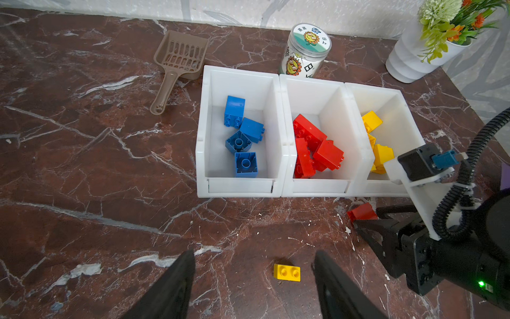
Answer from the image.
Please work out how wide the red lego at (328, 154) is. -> 4 cm
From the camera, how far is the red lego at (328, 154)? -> 29 cm
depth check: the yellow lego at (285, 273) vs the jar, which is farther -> the jar
